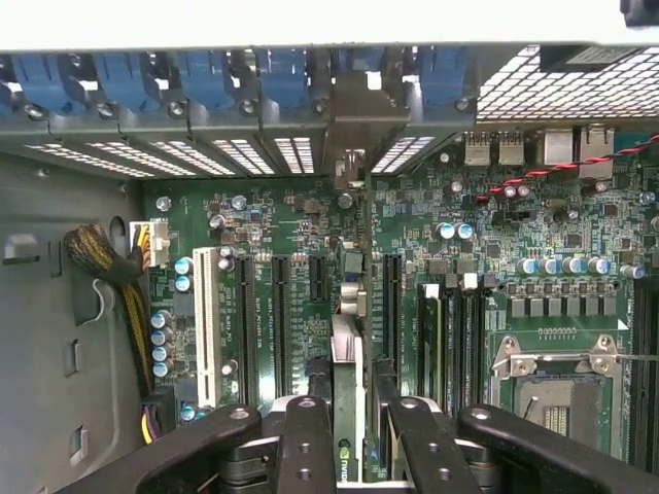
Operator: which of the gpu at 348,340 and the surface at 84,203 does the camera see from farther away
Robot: the surface at 84,203
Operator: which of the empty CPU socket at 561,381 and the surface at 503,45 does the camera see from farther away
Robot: the empty CPU socket at 561,381
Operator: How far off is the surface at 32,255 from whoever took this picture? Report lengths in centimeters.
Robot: 14.7 cm
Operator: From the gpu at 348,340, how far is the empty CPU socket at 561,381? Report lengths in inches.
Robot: 6.2 in
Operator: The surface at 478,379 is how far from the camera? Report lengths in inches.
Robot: 9.0 in
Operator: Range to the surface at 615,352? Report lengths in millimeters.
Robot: 231 mm
